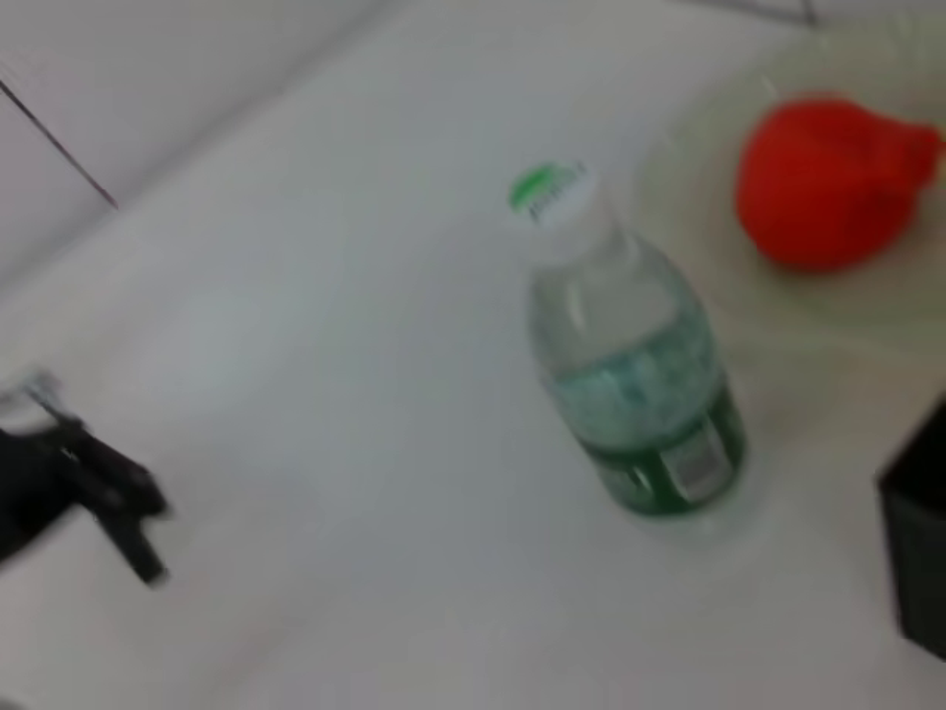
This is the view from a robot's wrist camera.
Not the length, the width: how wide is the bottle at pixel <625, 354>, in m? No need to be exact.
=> It's about 0.06 m across.
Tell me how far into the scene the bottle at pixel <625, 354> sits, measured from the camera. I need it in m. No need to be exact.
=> Its depth is about 0.28 m.
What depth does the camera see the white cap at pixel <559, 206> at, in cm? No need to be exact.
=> Its depth is about 25 cm.
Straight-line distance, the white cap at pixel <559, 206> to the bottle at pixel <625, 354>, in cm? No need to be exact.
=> Approximately 6 cm.
